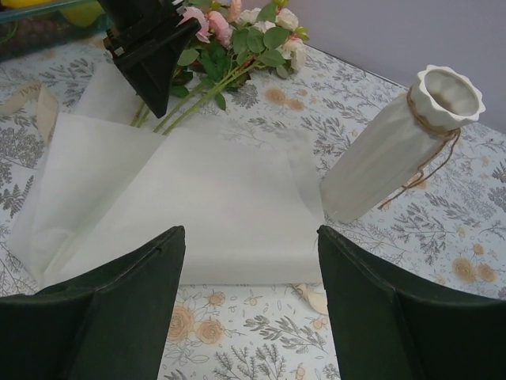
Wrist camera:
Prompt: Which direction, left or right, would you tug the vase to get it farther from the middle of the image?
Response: right

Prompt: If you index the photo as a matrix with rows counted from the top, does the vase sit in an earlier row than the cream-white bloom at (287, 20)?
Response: no

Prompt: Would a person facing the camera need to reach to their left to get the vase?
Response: yes

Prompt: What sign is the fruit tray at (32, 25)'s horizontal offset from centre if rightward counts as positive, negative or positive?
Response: negative

